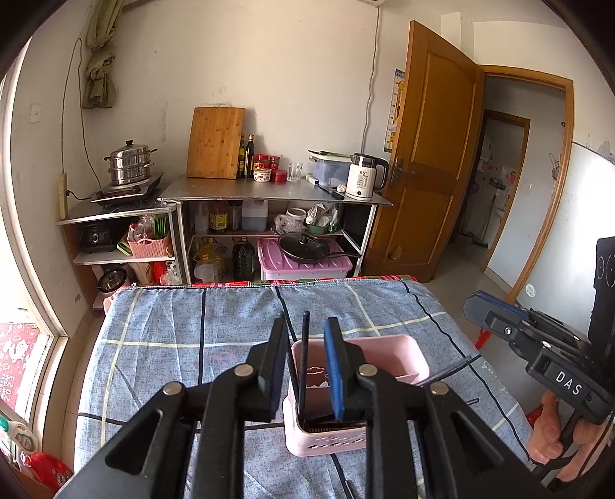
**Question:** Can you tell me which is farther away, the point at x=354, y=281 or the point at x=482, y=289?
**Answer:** The point at x=482, y=289, by depth.

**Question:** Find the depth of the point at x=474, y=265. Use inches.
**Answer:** Roughly 95.8 inches from the viewpoint.

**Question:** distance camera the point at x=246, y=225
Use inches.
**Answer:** Estimated at 55.0 inches.

